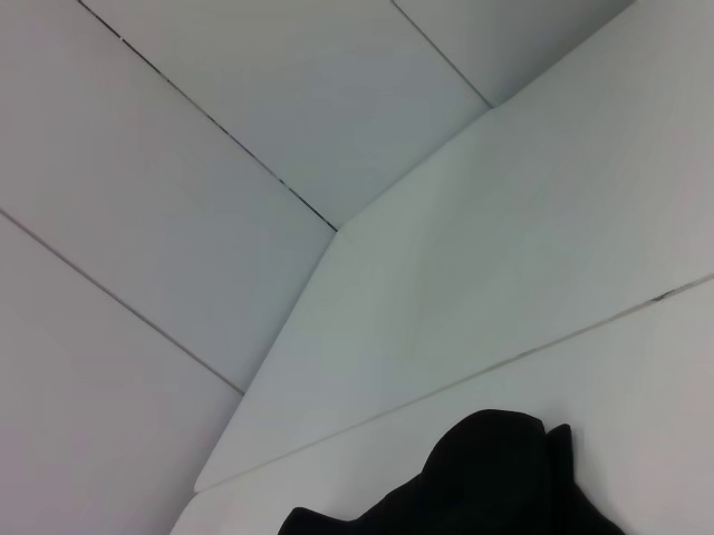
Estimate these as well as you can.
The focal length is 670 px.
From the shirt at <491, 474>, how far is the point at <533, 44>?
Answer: My estimate is 28.7 inches.
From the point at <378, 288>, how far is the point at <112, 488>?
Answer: My estimate is 17.5 inches.
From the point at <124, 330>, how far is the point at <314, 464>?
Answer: My estimate is 17.5 inches.
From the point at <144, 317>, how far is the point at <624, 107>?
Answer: My estimate is 28.1 inches.
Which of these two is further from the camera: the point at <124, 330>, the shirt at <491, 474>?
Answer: the point at <124, 330>
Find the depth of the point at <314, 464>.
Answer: Approximately 26.7 inches.
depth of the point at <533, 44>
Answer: Roughly 38.3 inches from the viewpoint.
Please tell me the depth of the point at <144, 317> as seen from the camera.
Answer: Estimated at 40.0 inches.
